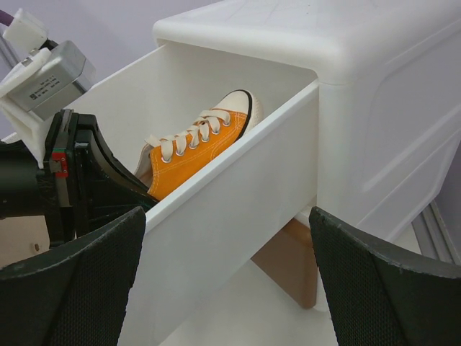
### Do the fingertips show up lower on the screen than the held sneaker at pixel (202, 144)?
yep

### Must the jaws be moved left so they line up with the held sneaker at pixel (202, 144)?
yep

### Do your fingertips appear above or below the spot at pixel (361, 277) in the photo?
above

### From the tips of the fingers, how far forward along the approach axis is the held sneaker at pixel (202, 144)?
approx. 0.14 m

